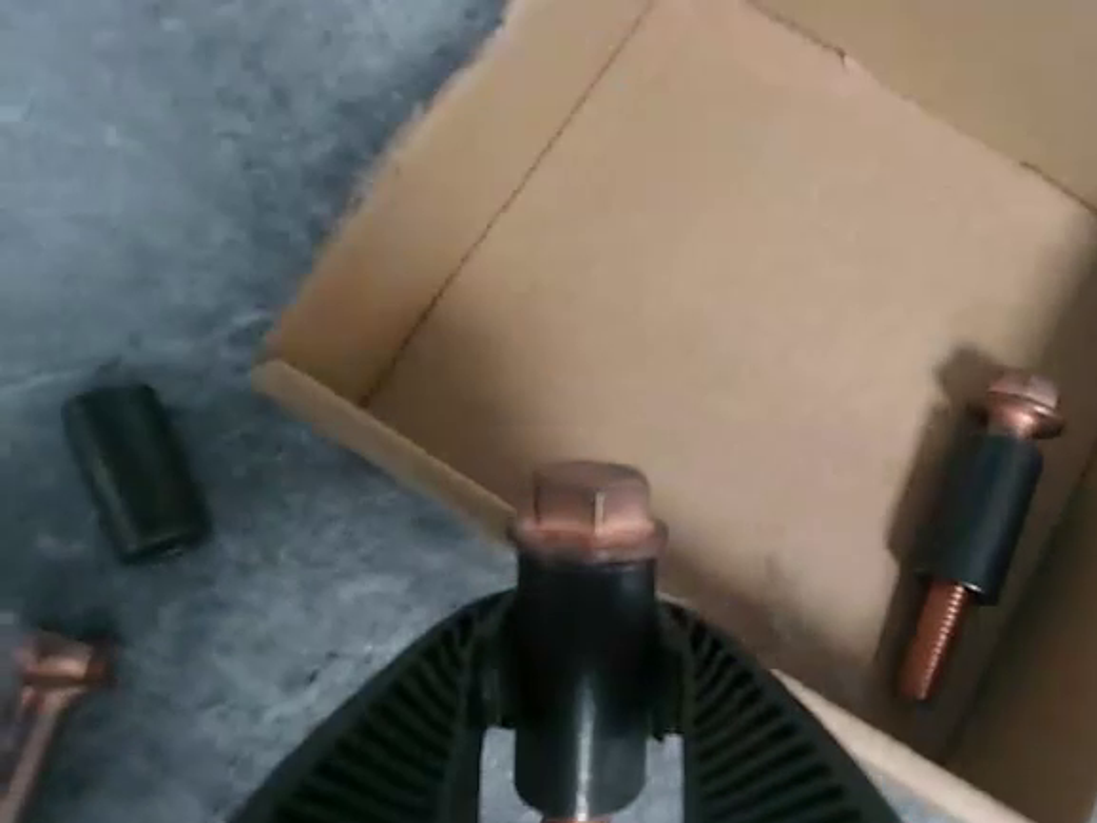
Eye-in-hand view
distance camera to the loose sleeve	7.1 inches
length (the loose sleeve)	1.6 inches
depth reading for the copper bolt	6.7 inches
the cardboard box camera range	8.5 inches
